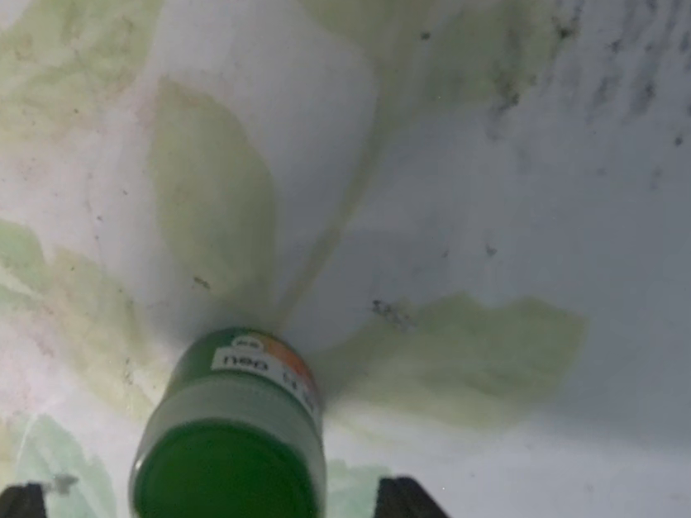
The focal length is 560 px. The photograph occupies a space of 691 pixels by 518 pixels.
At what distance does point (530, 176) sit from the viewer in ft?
0.389

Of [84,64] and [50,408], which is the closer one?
[84,64]

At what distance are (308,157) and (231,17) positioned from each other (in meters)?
0.030

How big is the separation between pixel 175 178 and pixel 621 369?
95 millimetres

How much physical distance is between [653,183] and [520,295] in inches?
1.18

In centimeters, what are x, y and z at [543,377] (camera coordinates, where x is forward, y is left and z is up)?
(13.1, -3.7, -2.1)

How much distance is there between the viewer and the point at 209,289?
0.391ft

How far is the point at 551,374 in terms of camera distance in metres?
0.131

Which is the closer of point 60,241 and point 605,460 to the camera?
point 60,241

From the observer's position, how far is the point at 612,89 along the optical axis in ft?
0.379

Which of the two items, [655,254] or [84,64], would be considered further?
[655,254]

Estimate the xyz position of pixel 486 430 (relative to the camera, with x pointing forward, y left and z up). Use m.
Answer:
(0.133, -0.027, -0.032)

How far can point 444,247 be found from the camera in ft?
0.398

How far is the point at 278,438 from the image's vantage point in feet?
0.306

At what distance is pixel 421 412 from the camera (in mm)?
131

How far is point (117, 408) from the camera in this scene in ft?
0.411

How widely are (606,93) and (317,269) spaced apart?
6.1cm

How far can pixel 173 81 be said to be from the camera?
10.6cm

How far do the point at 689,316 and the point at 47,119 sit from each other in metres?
0.132

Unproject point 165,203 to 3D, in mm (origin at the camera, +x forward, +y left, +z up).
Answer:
(113, 38, 11)

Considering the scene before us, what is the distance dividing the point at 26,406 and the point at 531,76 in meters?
0.127
